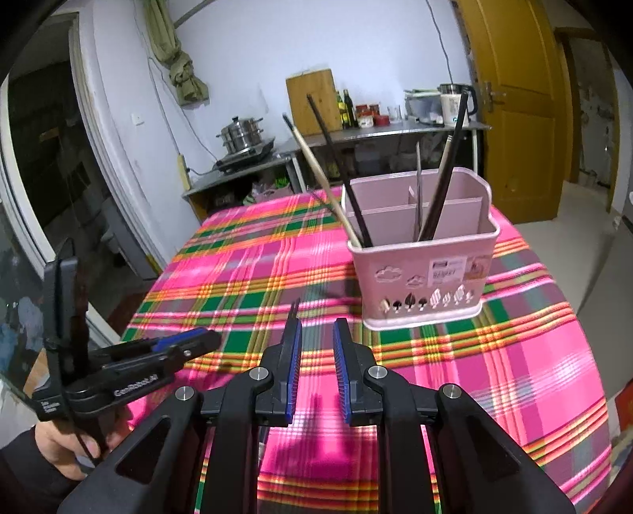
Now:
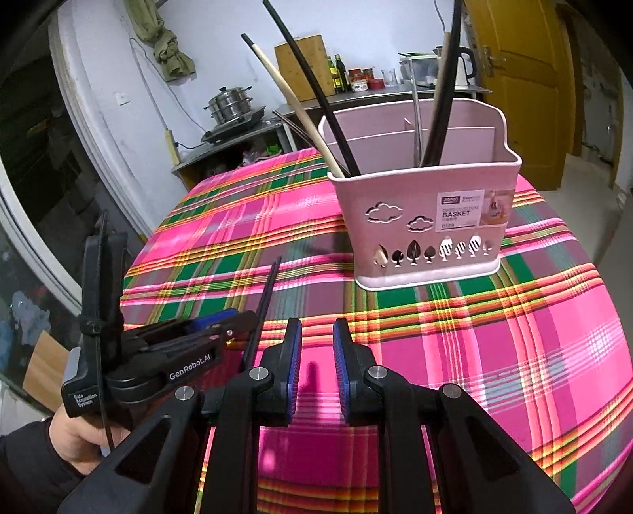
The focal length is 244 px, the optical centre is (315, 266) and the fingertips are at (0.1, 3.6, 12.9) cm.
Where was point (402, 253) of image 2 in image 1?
[401, 302]
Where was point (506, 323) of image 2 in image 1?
[482, 356]
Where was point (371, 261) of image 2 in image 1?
[376, 308]
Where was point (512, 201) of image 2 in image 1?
[496, 253]
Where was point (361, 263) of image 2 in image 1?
[368, 309]
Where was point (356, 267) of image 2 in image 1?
[364, 311]
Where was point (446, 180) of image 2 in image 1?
[437, 251]
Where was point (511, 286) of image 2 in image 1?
[489, 326]
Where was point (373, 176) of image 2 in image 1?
[382, 249]
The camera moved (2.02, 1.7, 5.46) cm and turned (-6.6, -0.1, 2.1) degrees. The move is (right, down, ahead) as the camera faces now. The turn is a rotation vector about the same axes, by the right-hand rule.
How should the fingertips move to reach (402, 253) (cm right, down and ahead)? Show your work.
Same point in image 1: (401, 302)
Lens distortion: too large to triangulate
Depth ~ 18.8 cm
Right of the camera ~ 7.1 cm
Down from the camera ~ -1.0 cm
Offset = (right, down, depth) - fingertips = (7.1, -1.0, 18.8) - (0.1, 3.6, 12.9) = (7.0, -4.6, 5.9) cm
Is that point where the fingertips would close? no
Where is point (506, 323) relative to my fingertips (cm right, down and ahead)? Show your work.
Same point in image 1: (482, 356)
Lens distortion: too large to triangulate
Depth ~ 14.8 cm
Right of the camera ~ 15.5 cm
Down from the camera ~ 4.7 cm
Offset = (right, down, depth) - fingertips = (15.5, 4.7, 14.8) - (0.1, 3.6, 12.9) = (15.4, 1.1, 1.9) cm
Is that point where the fingertips would close? no
